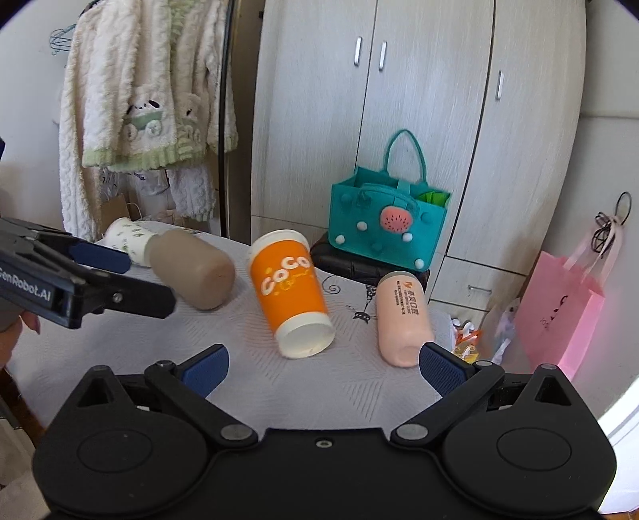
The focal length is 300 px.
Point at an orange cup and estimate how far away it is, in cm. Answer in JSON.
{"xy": [280, 264], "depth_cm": 32.3}
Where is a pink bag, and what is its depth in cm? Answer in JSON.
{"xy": [562, 302], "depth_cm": 57.8}
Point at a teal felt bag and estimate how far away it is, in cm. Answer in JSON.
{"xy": [382, 217], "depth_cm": 71.2}
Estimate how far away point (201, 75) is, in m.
0.701
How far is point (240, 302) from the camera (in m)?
0.368
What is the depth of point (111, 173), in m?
1.166
